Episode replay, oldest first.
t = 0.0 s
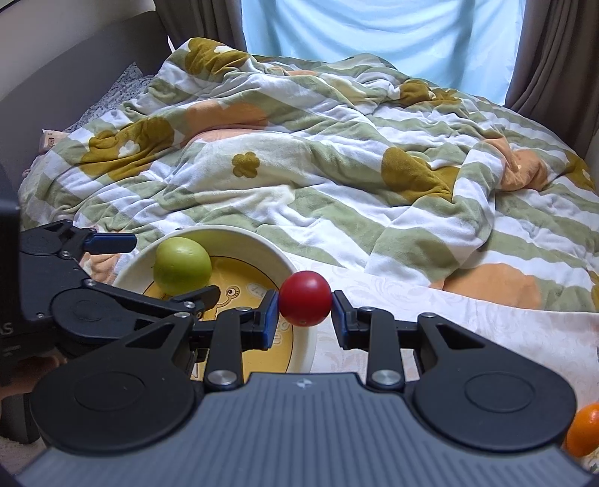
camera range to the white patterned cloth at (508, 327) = 20.2 centimetres.
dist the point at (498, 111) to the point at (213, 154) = 96.5 centimetres.
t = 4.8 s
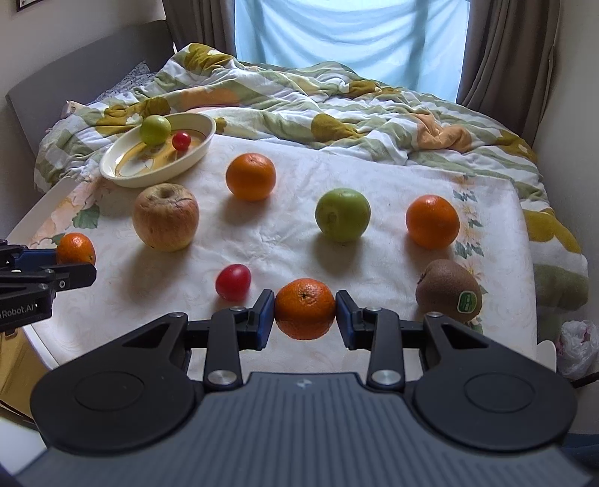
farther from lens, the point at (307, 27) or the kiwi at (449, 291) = The point at (307, 27).
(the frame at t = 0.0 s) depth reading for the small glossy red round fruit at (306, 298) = 12.8 centimetres.
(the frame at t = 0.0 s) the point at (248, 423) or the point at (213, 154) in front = The point at (248, 423).
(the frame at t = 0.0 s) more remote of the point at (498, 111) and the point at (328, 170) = The point at (498, 111).
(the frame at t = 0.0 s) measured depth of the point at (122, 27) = 81.2 centimetres.
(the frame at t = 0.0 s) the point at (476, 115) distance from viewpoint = 70.3 centimetres.
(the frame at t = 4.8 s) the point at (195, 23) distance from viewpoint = 116.4 centimetres.
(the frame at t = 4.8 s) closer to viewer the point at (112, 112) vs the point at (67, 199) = The point at (67, 199).
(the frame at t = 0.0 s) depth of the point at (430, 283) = 38.2 centimetres.
